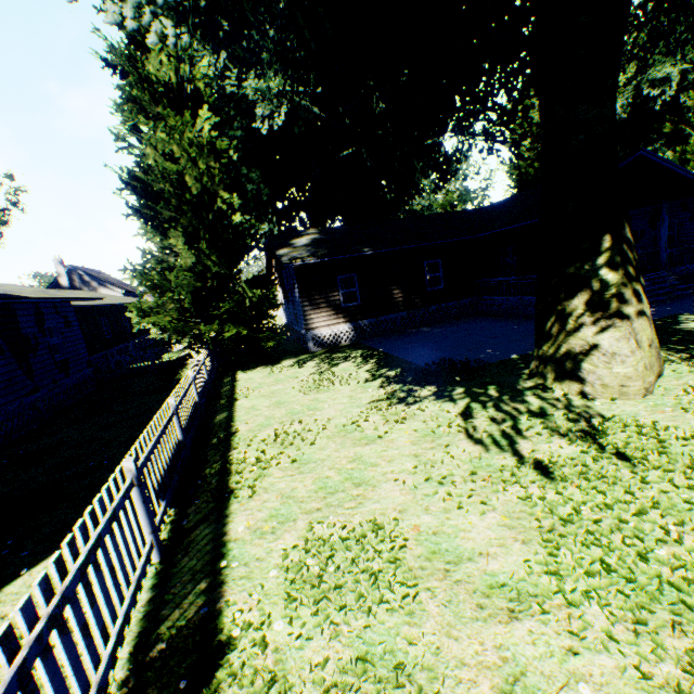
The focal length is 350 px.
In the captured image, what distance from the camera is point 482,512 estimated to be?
458cm

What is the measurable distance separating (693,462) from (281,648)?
5.87m

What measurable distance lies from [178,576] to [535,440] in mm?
5872

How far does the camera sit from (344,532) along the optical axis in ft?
15.4

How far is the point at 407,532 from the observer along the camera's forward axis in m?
4.50

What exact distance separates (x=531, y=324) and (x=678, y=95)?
102 ft

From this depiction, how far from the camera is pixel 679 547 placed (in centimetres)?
366

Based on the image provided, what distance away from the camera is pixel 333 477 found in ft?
19.9

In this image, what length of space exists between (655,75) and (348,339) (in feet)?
120

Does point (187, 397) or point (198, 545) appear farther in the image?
point (187, 397)

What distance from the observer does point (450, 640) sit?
313 cm

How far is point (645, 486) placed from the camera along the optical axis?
4.53 m

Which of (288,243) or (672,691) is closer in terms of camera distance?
(672,691)

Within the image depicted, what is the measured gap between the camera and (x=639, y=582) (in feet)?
11.0

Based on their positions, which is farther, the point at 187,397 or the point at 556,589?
the point at 187,397

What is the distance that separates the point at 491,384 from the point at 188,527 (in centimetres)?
754

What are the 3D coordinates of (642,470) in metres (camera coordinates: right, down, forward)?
(4.13, 1.72, 4.86)

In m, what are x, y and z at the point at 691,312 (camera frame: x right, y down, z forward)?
(12.74, -1.26, 12.84)

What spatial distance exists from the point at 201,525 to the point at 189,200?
40.1 feet

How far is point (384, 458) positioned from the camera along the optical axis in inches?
252

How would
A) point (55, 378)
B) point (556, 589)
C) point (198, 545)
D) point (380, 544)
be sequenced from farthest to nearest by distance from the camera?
point (55, 378), point (198, 545), point (380, 544), point (556, 589)

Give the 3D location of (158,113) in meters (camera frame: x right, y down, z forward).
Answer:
(-7.23, -8.99, 13.34)

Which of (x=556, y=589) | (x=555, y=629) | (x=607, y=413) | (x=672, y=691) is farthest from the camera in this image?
(x=607, y=413)
